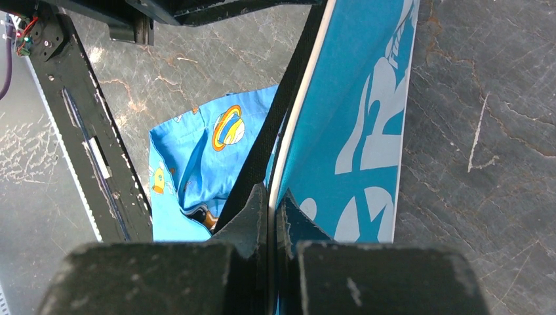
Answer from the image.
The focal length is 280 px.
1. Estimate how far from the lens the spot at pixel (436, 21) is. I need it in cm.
25.0
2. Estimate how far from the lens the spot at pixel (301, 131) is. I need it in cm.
11.6
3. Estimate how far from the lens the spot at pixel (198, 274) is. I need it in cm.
3.2
